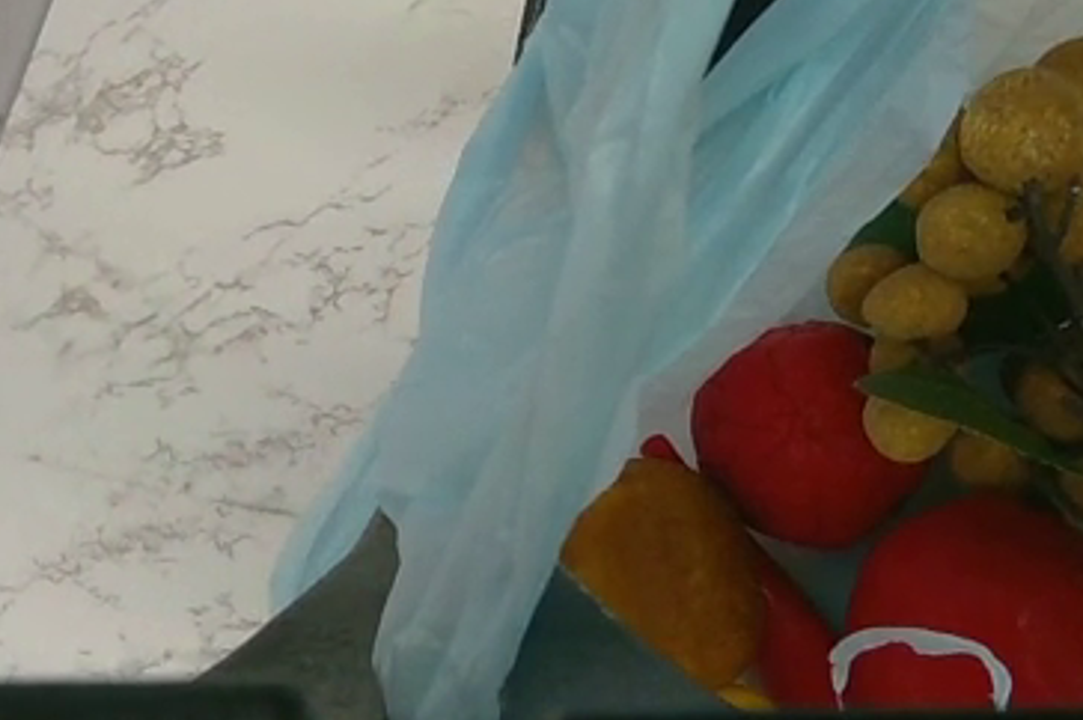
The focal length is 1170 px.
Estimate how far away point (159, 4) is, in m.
0.561
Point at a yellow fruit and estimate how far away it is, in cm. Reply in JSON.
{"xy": [1024, 135], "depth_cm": 29.0}
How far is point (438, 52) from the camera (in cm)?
48.5
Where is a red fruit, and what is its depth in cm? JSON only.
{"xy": [781, 438], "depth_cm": 32.9}
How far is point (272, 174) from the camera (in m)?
0.498
